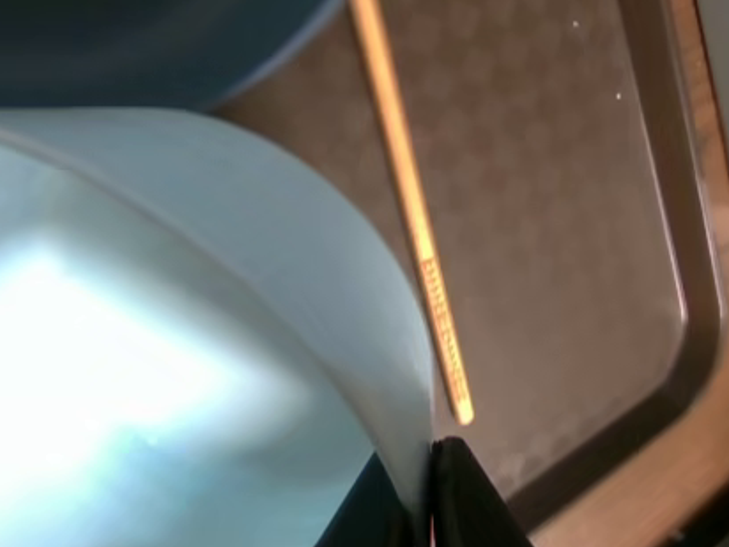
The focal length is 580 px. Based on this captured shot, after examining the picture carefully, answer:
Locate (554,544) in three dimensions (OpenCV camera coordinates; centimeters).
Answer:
(9.3, 13.2, 27.5)

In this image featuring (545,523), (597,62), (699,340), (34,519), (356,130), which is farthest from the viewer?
(699,340)

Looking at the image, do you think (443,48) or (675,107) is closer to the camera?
(443,48)

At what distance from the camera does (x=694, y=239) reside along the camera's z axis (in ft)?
0.881

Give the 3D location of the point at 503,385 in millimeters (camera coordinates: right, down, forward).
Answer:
(61, 49, 248)

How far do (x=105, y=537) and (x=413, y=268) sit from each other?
0.426 feet

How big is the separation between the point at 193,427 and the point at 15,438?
3.9cm

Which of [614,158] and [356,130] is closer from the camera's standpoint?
[356,130]

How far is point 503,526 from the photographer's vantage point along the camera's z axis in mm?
63

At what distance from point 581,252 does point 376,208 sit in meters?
0.101

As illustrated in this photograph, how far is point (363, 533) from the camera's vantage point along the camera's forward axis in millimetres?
63

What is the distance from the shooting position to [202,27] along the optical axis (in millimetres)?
166

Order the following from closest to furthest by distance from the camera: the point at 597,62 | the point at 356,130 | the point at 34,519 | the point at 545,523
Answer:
1. the point at 34,519
2. the point at 356,130
3. the point at 597,62
4. the point at 545,523

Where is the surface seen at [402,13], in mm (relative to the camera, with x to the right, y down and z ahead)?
(14, -93, 202)

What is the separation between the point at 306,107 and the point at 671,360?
22.1cm

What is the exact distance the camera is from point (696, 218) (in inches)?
10.42

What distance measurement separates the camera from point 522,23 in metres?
0.219

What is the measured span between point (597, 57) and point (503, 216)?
8.0 centimetres

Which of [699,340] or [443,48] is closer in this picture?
[443,48]

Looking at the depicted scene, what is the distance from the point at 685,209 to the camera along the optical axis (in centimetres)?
26.4

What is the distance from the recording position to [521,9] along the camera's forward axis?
0.715ft

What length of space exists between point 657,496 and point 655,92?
210 millimetres

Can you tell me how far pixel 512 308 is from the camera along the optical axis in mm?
242
